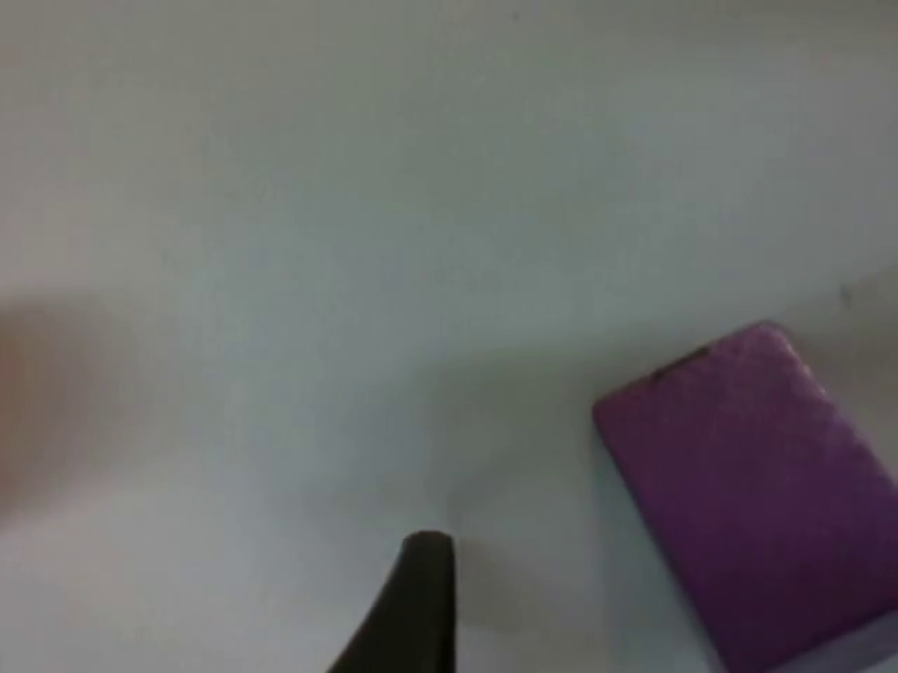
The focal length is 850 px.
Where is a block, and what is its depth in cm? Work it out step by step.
Position in the image: (752, 485)
Edges: (668, 567), (877, 458)
Apparent size = √((877 - 668)² + (567 - 458)²) = 236 px
Physical size ≈ 3.0 cm
Depth = focal length × physical size / apparent size = 850 × 3.0 / 236 = 10.8 cm
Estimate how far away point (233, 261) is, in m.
0.12
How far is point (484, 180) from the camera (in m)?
0.12
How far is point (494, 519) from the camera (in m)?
0.13
